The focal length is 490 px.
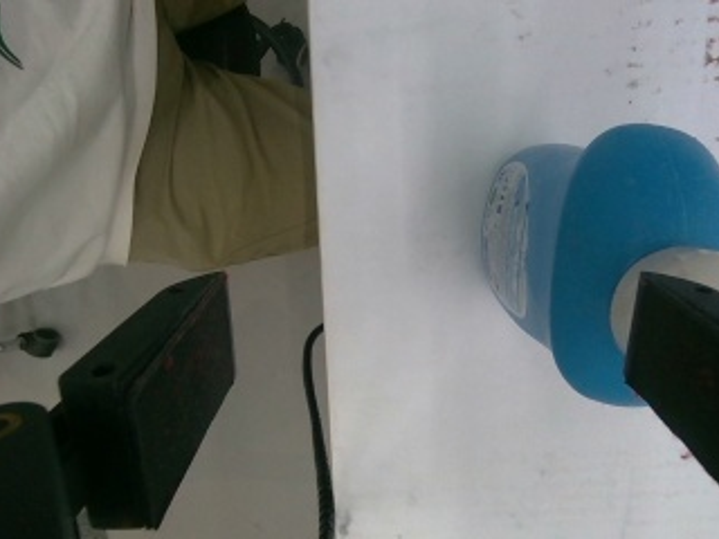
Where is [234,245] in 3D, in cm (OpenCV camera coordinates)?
(-10.5, -2.0, 41.8)

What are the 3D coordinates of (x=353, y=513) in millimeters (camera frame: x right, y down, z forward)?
(-3, 165, 330)

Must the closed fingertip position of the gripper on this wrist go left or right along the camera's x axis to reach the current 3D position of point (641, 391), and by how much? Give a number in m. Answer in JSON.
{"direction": "right", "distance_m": 0.038}

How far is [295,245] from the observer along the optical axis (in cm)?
44.8

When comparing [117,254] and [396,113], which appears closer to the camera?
[396,113]

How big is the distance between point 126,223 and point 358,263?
8.16 inches

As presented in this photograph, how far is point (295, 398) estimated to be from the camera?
108.9cm

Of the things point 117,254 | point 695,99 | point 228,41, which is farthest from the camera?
point 228,41

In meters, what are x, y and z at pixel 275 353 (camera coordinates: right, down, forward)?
(-0.181, 0.183, 1.073)

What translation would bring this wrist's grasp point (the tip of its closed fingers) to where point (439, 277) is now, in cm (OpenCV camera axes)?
(3.5, -0.2, 18.5)

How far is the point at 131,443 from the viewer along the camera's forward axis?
0.210 ft

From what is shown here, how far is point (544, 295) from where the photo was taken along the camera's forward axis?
14.5 cm

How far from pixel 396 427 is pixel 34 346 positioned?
3.622ft

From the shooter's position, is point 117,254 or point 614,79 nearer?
point 614,79

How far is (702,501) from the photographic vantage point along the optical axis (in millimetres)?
302

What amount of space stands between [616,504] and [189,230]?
368 millimetres

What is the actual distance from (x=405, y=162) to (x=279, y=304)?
0.80 meters

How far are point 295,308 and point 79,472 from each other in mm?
989

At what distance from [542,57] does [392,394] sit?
0.723 feet

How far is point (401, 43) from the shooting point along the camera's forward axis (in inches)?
10.93

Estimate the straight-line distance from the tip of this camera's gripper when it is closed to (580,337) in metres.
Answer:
0.05

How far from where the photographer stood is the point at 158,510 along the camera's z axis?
0.07 meters

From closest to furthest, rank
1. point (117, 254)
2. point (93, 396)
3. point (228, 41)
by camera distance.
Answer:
point (93, 396) < point (117, 254) < point (228, 41)

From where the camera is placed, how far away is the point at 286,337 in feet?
3.49

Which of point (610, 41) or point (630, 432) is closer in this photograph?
point (610, 41)

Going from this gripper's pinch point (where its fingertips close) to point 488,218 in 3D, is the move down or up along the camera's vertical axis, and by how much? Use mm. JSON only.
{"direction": "up", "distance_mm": 34}

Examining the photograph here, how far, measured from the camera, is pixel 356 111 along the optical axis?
0.29 metres
